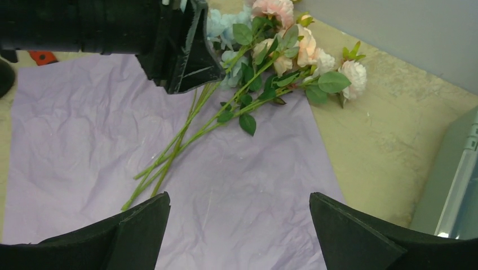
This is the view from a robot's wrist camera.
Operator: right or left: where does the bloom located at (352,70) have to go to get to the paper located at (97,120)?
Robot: left
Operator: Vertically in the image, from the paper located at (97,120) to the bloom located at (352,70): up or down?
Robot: up
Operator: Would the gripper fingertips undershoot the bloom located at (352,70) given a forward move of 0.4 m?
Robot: no
